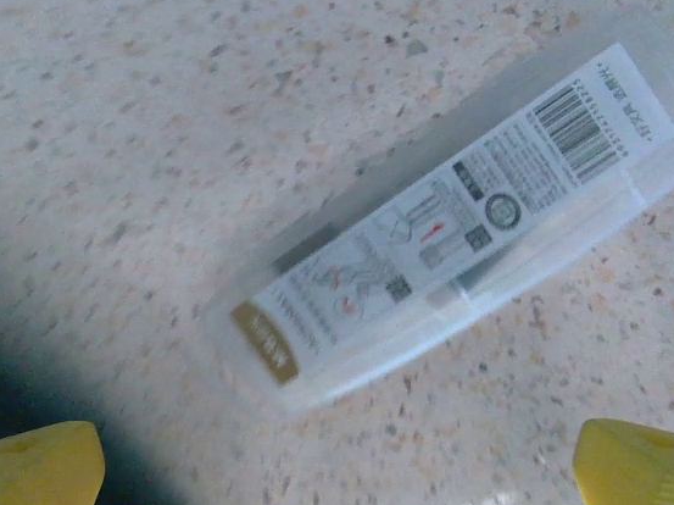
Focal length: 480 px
What depth would a depth sensor at the camera report for the white barcode label at (462, 228)? Roughly is fine. Reply in plain English. Looking through the camera, the white barcode label at (462, 228) is about 0.12 m away.
How do point (556, 392) and point (606, 442) compare, which is closer to the camera? Reply in plain English. Between point (556, 392) and point (606, 442), the one closer to the camera is point (606, 442).
I'd like to know the distance between the white barcode label at (462, 228) and the speckled tan tabletop at (121, 106). Roughly is fine. Reply in plain English. The direct distance between the white barcode label at (462, 228) and the speckled tan tabletop at (121, 106) works out to 0.10 m.
Judge whether the speckled tan tabletop at (121, 106) lies more than 0.3 m away from the camera. (Y/N) N
Estimate, in the real 3D scene, the distance from point (562, 475) to point (513, 422). Roughly is fine. Reply in plain English. Between point (562, 475) and point (513, 422), the distance is 0.02 m.
How far off is point (659, 255) from whoever took this picture? Roughly is fine. Reply in plain English. Along the camera's viewing axis, point (659, 255) is 0.12 m out.
Find the depth of point (562, 475). Roughly is fine. Reply in plain English. From the lens, point (562, 475) is about 0.14 m away.
